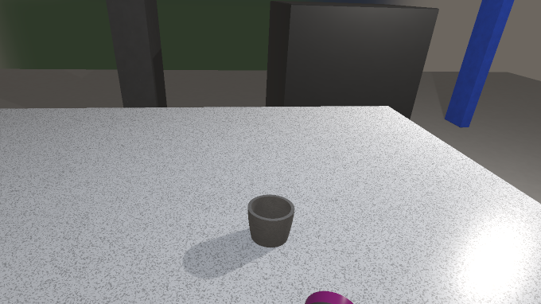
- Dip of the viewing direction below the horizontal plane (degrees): 24
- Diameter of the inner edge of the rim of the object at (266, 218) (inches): 2.2
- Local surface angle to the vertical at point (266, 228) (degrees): 5
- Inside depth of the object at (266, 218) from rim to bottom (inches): 1.8
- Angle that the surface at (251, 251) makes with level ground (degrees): 0
